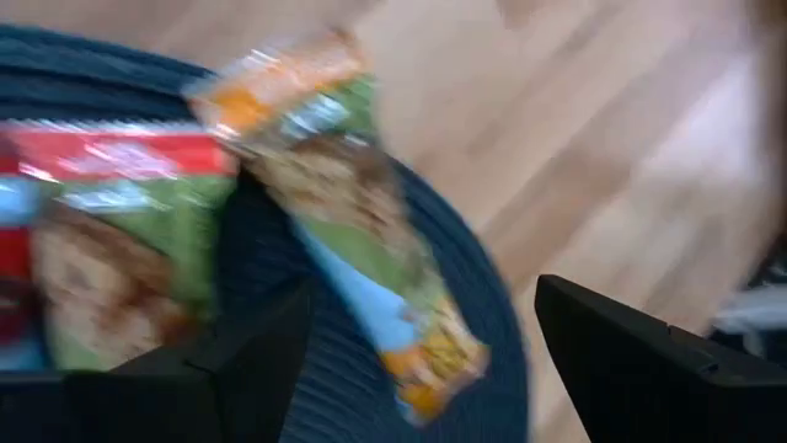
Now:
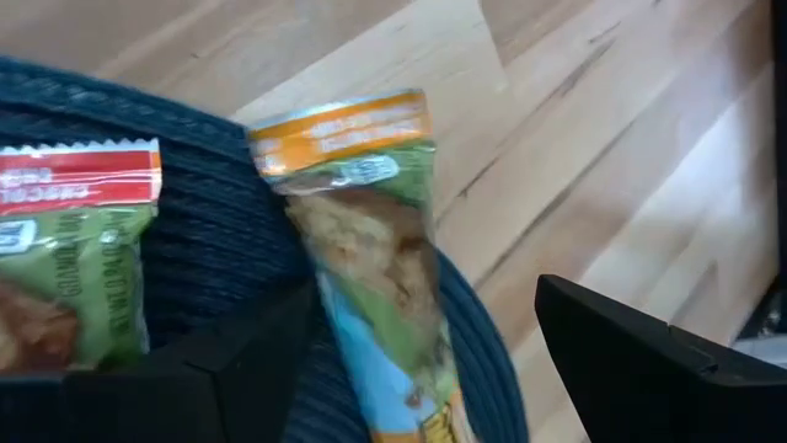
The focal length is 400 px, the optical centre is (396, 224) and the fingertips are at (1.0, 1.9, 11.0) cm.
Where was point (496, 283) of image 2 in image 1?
[501, 236]
